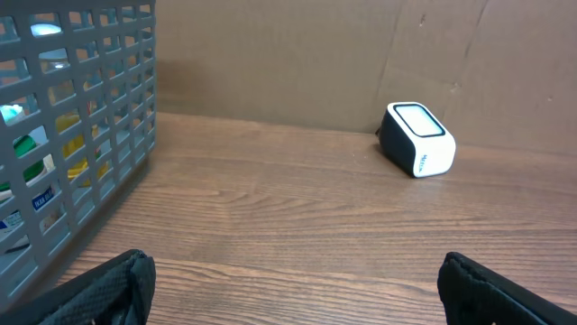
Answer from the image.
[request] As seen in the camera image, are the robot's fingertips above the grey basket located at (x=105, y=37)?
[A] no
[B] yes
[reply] A
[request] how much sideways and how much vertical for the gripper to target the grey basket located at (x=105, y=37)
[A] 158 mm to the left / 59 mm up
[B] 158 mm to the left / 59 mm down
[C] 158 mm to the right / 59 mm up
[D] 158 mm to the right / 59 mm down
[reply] A
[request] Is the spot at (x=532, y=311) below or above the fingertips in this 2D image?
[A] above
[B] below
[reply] B
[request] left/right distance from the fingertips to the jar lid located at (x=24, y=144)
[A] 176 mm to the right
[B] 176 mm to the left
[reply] B
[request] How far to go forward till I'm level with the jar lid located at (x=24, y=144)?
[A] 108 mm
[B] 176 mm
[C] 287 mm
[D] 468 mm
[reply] A
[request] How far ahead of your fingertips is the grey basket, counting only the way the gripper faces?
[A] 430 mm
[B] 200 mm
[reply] B
